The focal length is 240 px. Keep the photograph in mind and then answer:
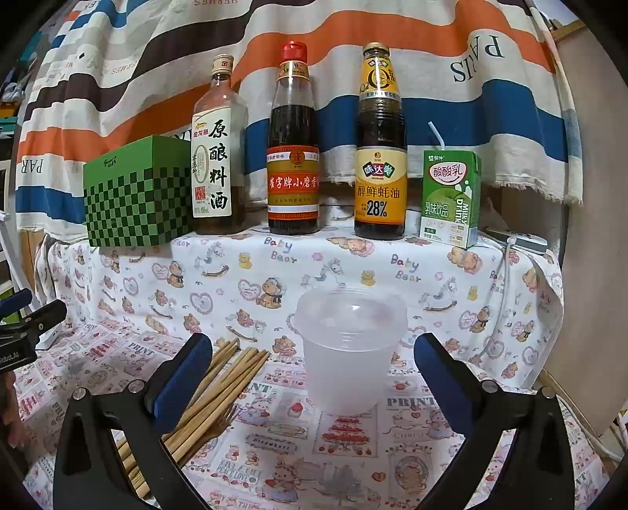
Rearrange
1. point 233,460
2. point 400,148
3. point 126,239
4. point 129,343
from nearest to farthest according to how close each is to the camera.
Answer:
1. point 233,460
2. point 400,148
3. point 126,239
4. point 129,343

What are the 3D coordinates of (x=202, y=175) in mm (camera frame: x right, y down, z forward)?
(-139, -112, 263)

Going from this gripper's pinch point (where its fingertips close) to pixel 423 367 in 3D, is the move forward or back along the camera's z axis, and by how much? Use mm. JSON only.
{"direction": "back", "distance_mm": 38}

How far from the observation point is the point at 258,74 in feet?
0.789

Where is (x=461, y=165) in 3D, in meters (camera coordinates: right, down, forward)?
(0.160, -0.107, 0.209)

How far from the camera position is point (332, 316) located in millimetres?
216

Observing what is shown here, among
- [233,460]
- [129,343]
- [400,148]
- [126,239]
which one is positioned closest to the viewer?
[233,460]

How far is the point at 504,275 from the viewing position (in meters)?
0.225

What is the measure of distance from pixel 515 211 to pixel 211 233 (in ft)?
1.521

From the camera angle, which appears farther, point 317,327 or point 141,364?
point 141,364

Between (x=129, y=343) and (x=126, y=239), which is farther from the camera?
(x=129, y=343)

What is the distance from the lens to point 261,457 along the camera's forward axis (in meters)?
0.146

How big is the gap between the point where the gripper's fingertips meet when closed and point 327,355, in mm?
52

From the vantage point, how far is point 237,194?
28.4 centimetres

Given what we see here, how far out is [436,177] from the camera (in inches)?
9.38

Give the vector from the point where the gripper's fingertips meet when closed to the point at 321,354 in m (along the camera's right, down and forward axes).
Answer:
(0.005, 0.032, 0.046)

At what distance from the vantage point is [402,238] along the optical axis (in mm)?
260

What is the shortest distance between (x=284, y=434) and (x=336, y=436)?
0.151 feet

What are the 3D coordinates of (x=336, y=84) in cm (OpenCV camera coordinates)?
(2.8, -22.3, 23.7)

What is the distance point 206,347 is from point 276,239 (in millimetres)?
170

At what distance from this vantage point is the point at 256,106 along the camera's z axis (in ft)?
0.848

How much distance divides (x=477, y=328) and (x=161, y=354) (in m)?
0.419

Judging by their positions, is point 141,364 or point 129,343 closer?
point 141,364

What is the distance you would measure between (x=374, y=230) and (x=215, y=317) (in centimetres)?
22.1

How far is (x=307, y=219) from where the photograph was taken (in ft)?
0.903

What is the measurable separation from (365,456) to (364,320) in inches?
4.91

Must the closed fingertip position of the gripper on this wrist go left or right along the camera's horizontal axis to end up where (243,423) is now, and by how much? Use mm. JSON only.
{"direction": "left", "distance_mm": 67}
